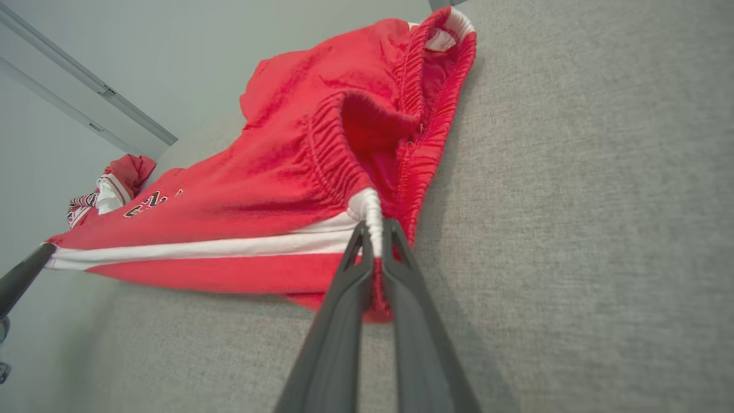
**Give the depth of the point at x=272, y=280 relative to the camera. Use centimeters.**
14 cm

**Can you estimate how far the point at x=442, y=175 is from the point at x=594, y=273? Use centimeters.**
8 cm

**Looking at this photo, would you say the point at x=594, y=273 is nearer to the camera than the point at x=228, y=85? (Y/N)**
Y

